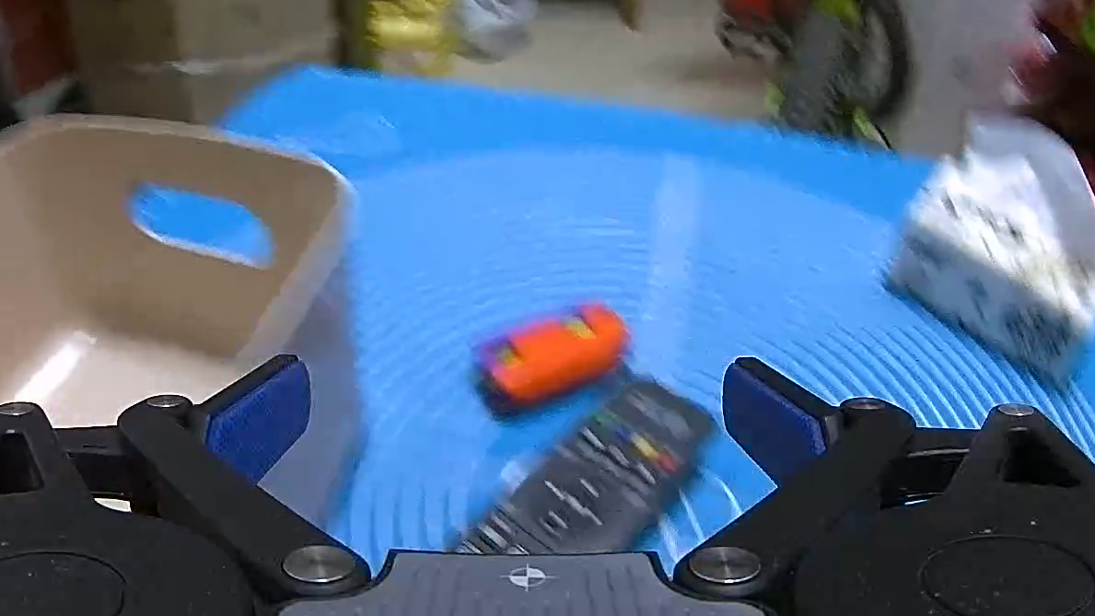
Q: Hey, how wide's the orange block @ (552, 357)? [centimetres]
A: 3.8 centimetres, roughly.
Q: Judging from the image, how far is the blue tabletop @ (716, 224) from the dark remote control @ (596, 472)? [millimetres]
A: About 214 millimetres apart.
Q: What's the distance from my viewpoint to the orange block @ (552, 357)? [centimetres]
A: It's roughly 30.2 centimetres from the lens.
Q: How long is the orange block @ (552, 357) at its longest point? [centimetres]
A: About 7.4 centimetres.
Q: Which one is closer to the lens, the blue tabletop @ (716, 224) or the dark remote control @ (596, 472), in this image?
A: The dark remote control is the nearer one.
